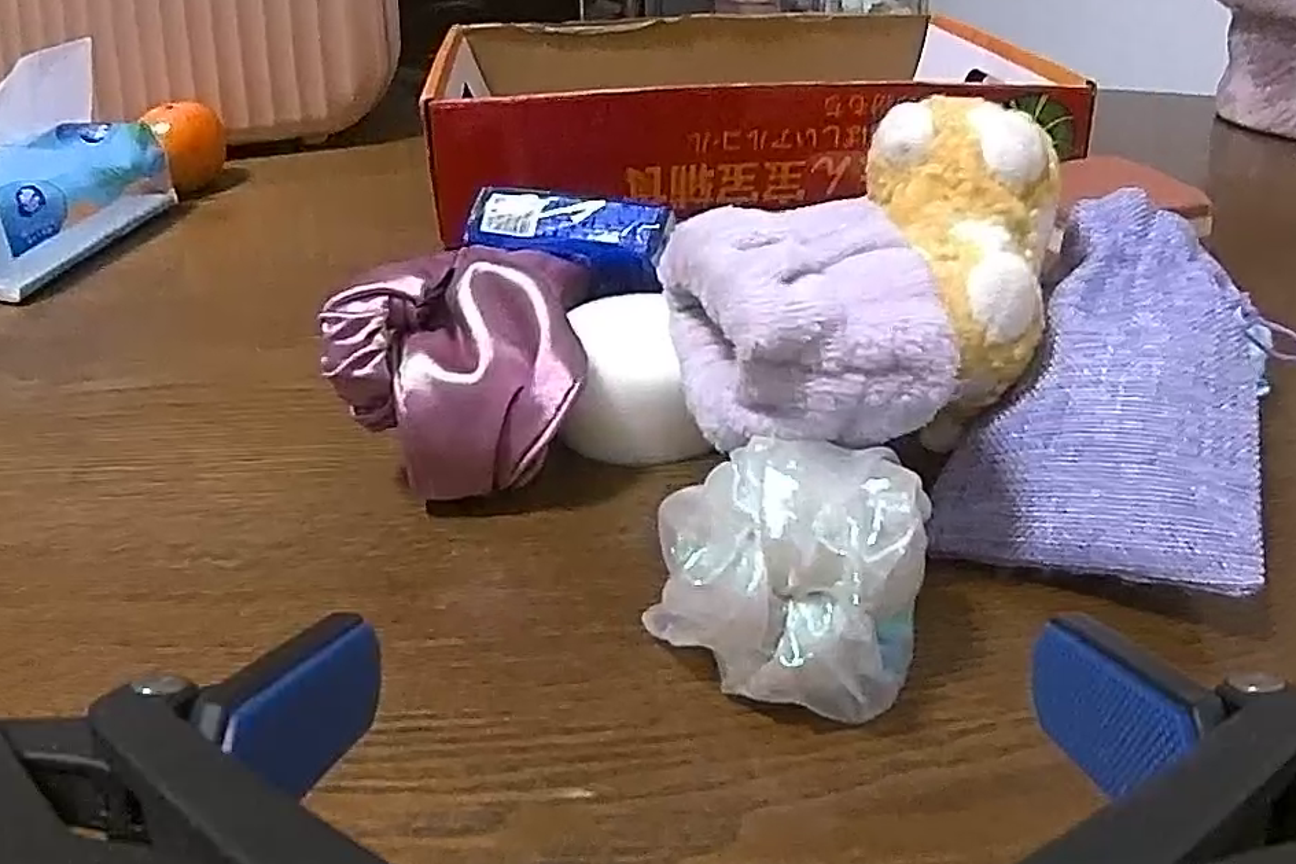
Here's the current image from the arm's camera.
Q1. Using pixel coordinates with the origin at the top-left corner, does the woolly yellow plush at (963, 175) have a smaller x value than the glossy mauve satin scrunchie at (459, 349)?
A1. No

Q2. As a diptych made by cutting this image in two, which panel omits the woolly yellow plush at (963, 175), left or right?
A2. Left

